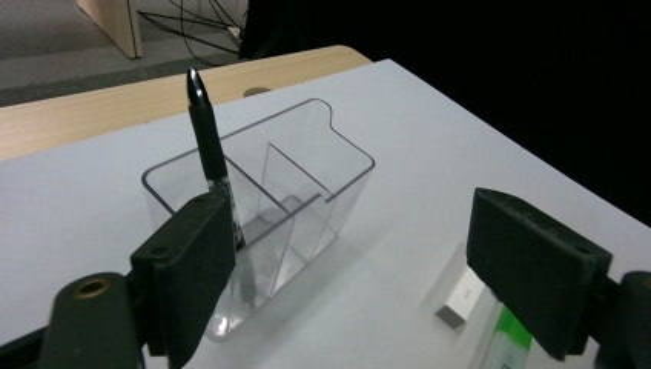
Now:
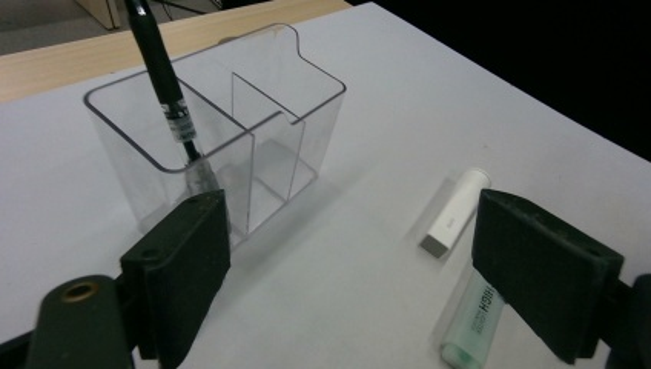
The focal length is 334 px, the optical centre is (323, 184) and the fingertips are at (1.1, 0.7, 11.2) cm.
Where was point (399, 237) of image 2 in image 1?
[416, 304]
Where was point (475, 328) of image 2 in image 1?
out of view
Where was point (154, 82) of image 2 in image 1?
[203, 160]
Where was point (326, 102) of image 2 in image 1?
[356, 178]
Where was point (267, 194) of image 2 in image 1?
[292, 257]
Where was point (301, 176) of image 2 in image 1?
[324, 238]
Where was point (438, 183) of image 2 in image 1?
[452, 249]
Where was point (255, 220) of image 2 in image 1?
[279, 282]
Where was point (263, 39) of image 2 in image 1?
[299, 113]
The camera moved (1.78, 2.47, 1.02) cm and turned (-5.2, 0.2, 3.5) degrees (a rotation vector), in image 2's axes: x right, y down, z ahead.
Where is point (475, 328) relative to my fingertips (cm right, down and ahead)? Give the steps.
Same point in image 1: out of view, so can't triangulate
Depth ≈ 20.3 cm
Right of the camera ≈ 9.3 cm
Down from the camera ≈ 8.9 cm
From the fingertips = (right, down, depth) − fingertips = (9.3, 8.9, 20.3) − (1.1, 0.7, 11.2) = (8.2, 8.2, 9.1) cm
Is that point where the fingertips would close? no
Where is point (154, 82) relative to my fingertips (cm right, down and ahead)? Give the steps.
Same point in image 1: (203, 160)
Lens distortion: small
Without the rotation = (203, 160) rotated by (5.2, -0.2, -3.5) degrees = (198, 137)
Shift in y = 137 − 82 = 55 px
Pixels from centre = 137 − 184 = -47 px
Depth = (focal length × move down − pixels from centre × move ahead) / shift = (334 × 2.47 − (-47) × 1.02) / 55 = (824.98 − (-47.94)) / 55 = 872.92 / 55 = 15.9 cm
Right of the camera ≈ -8.2 cm
Down from the camera ≈ -4.9 cm
From the fingertips = (right, down, depth) − fingertips = (-8.2, -4.9, 15.9) − (1.1, 0.7, 11.2) = (-9.3, -5.6, 4.7) cm
Is that point where the fingertips would close? no
